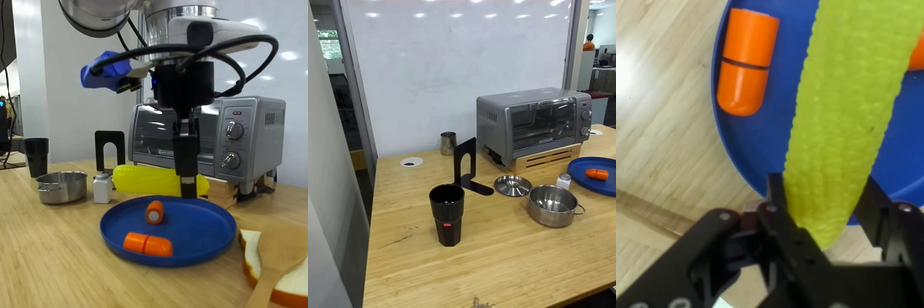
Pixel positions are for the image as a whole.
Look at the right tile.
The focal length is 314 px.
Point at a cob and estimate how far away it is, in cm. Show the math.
Pixel: (854, 93)
Edges: (796, 94), (886, 128)
Apparent size = sqrt((886 - 796)^2 + (128 - 94)^2) = 96 px
Real size ≈ 4.1 cm
Distance from the camera = focal length * real size / apparent size = 314 * 4.1 / 96 = 13.4 cm
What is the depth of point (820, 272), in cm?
8.2
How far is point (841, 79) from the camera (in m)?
0.12
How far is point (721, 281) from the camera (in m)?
0.12
